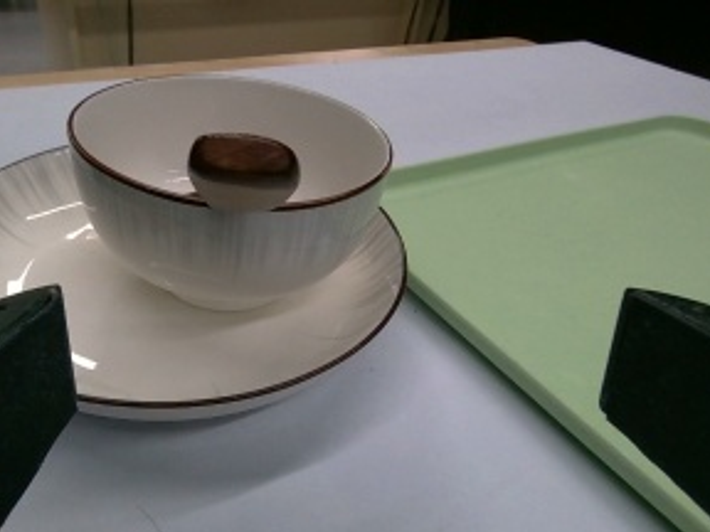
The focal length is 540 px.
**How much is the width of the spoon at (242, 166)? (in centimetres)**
I'd put it at 2.0 centimetres.

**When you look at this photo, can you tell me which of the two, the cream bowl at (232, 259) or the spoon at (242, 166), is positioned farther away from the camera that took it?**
The cream bowl, it's more distant.

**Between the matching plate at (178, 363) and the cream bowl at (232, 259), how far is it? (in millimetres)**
Looks like 53 millimetres.

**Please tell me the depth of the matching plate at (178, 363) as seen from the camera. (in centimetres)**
Estimated at 19.7 centimetres.

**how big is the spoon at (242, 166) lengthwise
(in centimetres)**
About 2.9 centimetres, I think.

